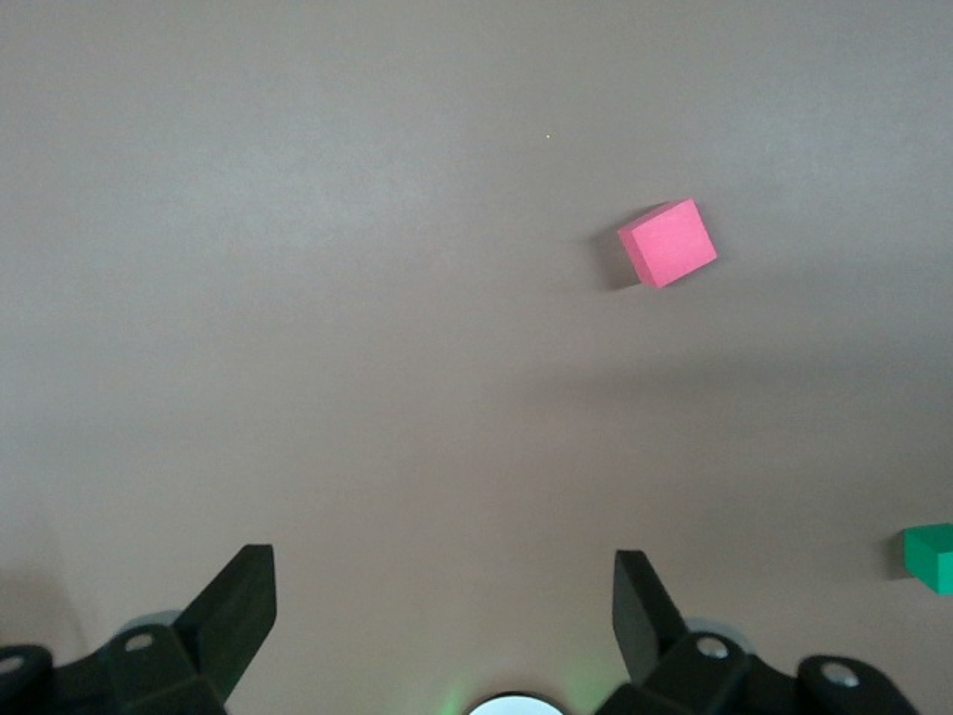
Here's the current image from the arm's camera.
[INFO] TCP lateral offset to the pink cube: 0.17 m right
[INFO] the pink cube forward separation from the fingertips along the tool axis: 0.36 m
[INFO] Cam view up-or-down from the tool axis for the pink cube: up
